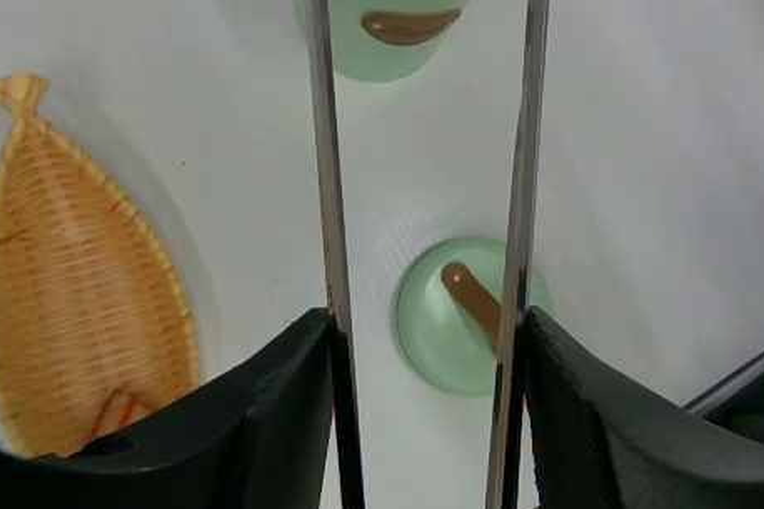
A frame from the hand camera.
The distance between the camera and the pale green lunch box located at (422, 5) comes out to 34.6 cm.
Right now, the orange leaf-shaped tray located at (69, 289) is 30.8 cm from the gripper tips.
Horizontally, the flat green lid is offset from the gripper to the right.
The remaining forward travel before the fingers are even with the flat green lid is 15.4 cm.
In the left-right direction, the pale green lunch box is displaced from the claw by 0.2 cm left.
